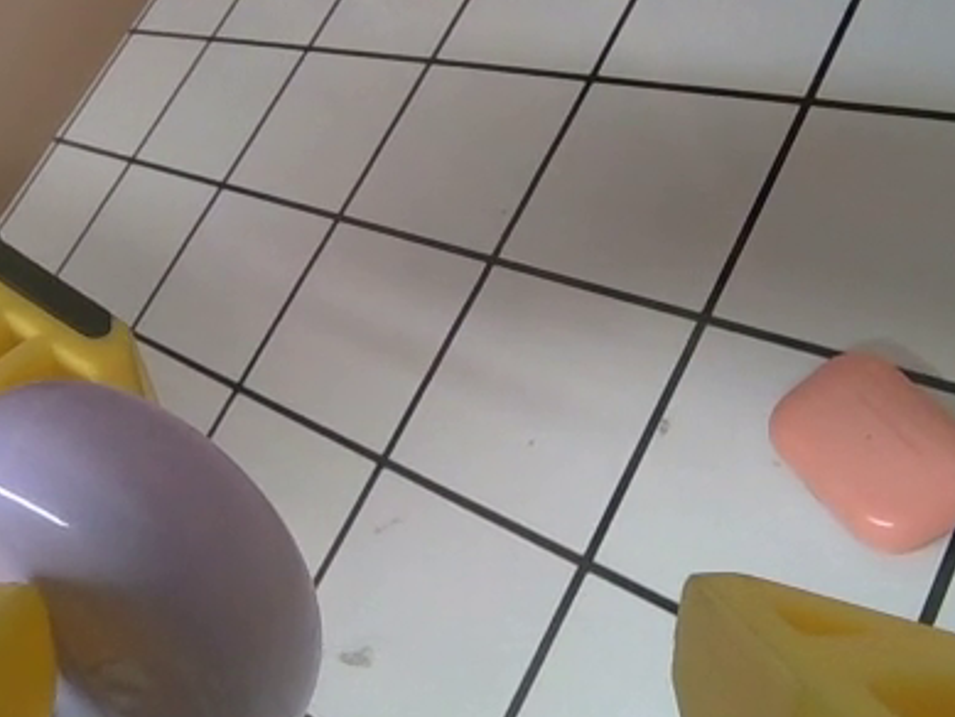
To place the salmon-pink case at (882, 448) at the lilac case at (111, 583), the robot would have to move it horizontally to the left in the image.
the salmon-pink case at (882, 448) is the destination; in depth from the camera, the lilac case at (111, 583) goes farther
